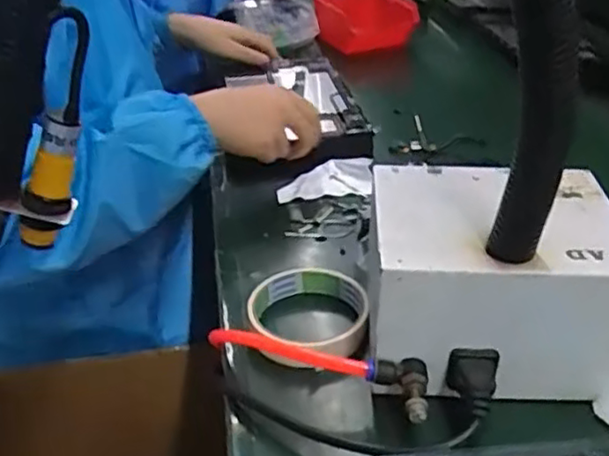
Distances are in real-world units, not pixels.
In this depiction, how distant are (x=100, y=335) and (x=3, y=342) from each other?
101 mm

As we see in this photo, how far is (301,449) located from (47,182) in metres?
0.212

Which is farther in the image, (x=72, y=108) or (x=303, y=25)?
(x=303, y=25)

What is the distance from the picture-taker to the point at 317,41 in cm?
100.7

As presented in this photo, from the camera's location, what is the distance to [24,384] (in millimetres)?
707

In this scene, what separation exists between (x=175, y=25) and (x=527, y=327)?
64.3 cm

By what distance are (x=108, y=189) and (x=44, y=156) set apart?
0.781 ft

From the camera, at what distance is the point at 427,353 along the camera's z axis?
0.394 meters

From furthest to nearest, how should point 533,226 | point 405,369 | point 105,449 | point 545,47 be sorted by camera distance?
point 105,449
point 405,369
point 533,226
point 545,47

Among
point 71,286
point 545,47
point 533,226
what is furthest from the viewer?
point 71,286

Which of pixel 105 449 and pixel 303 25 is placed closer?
pixel 105 449

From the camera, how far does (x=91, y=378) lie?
28.53 inches

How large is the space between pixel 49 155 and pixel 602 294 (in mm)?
302

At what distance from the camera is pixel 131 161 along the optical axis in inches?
20.98

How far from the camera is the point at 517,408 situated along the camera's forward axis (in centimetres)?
40.8

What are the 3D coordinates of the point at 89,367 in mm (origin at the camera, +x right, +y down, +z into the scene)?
(-232, 151, 717)

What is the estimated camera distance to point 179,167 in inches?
21.62

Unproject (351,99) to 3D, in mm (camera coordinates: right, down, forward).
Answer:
(55, -151, 767)

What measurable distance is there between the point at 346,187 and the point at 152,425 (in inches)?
15.04

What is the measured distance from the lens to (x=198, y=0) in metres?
1.089

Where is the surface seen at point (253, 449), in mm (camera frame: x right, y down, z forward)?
(-30, 132, 390)

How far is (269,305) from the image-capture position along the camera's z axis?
49.5 centimetres

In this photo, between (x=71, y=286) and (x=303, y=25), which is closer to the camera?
(x=71, y=286)
